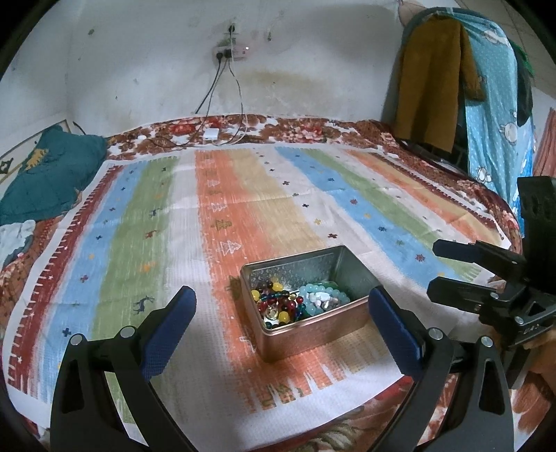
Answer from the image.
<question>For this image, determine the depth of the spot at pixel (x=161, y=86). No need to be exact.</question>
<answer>I'd estimate 78 centimetres.</answer>
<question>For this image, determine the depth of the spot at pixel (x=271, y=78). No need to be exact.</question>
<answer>I'd estimate 96 centimetres.</answer>
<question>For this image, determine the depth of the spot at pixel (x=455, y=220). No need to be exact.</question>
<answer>I'd estimate 52 centimetres.</answer>
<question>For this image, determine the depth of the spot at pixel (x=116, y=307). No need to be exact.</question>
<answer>I'd estimate 22 centimetres.</answer>
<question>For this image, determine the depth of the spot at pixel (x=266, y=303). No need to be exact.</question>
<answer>I'd estimate 26 centimetres.</answer>
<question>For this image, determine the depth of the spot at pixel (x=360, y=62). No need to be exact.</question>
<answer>I'd estimate 100 centimetres.</answer>
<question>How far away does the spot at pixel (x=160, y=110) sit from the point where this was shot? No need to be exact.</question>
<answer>Estimated at 86 centimetres.</answer>
